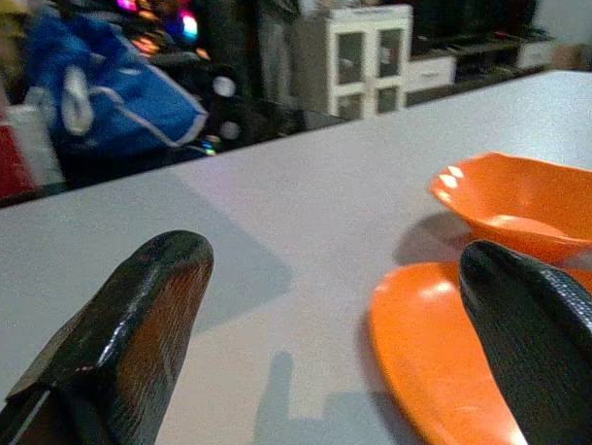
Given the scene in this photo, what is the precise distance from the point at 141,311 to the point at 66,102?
0.672m

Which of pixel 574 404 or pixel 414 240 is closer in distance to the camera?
pixel 574 404

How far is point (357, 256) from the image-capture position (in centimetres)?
37.1

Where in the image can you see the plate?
[444, 365]

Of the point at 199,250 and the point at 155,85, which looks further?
the point at 155,85

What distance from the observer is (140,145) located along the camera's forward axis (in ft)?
2.336

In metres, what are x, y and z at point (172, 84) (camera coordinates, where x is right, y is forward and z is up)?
(-0.237, 0.755, 0.265)

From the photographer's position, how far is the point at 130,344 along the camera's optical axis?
6.1 centimetres

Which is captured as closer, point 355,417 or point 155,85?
point 355,417

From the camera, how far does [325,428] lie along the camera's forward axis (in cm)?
22.4

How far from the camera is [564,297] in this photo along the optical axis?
0.225 ft

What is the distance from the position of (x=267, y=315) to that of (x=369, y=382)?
96 mm

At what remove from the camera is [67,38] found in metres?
0.634

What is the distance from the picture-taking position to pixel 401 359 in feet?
0.817

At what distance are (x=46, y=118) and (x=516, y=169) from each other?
0.652m

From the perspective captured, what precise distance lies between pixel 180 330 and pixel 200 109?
76.5cm

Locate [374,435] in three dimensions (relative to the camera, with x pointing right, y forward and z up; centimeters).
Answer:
(4.3, 21.8, -11.8)

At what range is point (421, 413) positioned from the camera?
21.5 centimetres
